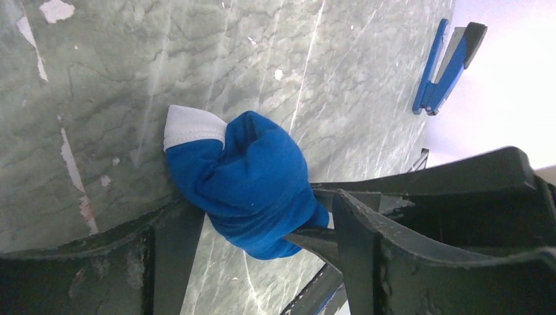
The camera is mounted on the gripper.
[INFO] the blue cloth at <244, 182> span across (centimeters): 5.1
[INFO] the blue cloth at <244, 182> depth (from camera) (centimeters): 11.4
